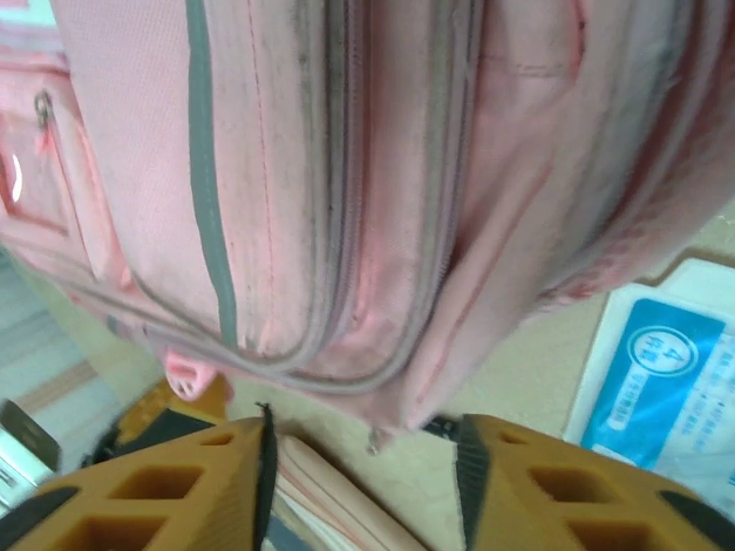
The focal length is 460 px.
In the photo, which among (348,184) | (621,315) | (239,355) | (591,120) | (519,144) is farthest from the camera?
(239,355)

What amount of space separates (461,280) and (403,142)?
4.2 centimetres

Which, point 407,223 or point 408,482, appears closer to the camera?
point 407,223

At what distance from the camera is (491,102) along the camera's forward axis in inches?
4.45

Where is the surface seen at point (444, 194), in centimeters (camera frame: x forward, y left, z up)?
(12.7, -2.1, 2.2)

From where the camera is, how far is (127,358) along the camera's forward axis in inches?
21.95

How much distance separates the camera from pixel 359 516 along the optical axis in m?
0.328

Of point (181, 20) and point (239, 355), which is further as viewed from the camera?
point (239, 355)

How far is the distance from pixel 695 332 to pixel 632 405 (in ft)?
0.133

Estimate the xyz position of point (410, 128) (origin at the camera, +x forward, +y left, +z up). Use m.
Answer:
(0.121, -0.011, 0.039)

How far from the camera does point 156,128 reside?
6.62 inches

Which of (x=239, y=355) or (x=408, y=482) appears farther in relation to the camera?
(x=408, y=482)

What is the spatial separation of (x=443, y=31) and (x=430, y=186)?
3.9 centimetres

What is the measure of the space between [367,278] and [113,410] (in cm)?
69.8

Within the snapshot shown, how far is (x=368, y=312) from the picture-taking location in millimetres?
167

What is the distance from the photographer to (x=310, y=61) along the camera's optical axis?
0.113m

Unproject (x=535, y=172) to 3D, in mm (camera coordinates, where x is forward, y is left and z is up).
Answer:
(108, -39, 24)

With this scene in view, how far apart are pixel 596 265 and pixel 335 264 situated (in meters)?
0.076

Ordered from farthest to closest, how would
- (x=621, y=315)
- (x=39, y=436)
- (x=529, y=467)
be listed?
(x=39, y=436) → (x=621, y=315) → (x=529, y=467)

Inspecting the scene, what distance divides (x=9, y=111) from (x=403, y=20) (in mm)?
241

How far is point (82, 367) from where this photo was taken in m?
0.707

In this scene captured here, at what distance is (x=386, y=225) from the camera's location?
0.469 feet

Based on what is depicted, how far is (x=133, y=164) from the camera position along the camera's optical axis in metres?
0.184
